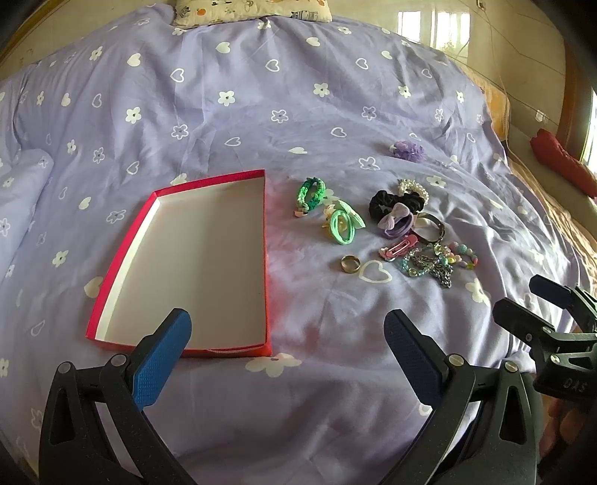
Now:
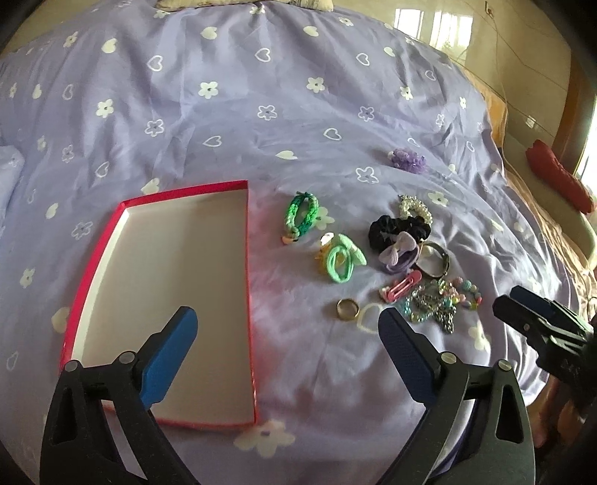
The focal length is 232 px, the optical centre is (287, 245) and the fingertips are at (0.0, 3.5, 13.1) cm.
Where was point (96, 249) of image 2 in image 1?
[129, 231]
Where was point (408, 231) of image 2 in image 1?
[403, 202]
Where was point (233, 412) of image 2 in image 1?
[246, 341]
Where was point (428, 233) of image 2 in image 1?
[422, 205]
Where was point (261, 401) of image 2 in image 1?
[273, 337]
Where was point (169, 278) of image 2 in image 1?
[197, 248]
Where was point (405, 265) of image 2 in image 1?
[401, 230]
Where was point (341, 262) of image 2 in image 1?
[344, 227]
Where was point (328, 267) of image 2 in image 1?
[332, 229]
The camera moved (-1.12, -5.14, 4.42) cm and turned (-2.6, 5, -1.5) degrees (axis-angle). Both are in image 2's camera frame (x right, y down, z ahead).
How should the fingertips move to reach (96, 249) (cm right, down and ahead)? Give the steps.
Match in image 1: (129, 231)
Lens distortion: too large to triangulate
Depth ~ 22.4 cm
Right of the camera ~ -25.0 cm
Down from the camera ~ 0.4 cm
From the fingertips = (right, down, depth) - fingertips = (-25.0, 0.4, 22.4) - (0.0, 3.5, 13.1) = (-25.0, -3.1, 9.3) cm
Would the fingertips close on that exact spot? no
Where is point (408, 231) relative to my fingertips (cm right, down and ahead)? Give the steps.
Match in image 1: (403, 202)
Lens distortion: too large to triangulate
Depth ~ 25.5 cm
Right of the camera ~ 14.7 cm
Down from the camera ~ -1.8 cm
From the fingertips = (right, down, depth) - fingertips = (14.7, -1.8, 25.5) - (0.0, 3.5, 13.1) = (14.7, -5.3, 12.4) cm
Would the fingertips close on that exact spot? no
